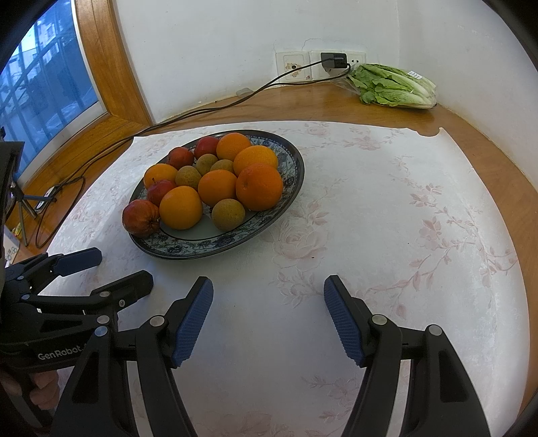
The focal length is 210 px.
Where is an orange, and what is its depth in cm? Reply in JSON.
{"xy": [258, 185], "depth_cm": 14.0}
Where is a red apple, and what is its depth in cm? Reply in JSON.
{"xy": [141, 217], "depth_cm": 13.6}
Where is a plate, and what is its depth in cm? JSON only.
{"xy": [202, 240], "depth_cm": 15.1}
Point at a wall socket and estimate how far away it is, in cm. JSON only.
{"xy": [288, 61], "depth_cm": 38.9}
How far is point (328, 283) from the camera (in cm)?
11.2
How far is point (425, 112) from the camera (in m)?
0.301
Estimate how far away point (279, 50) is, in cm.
36.9
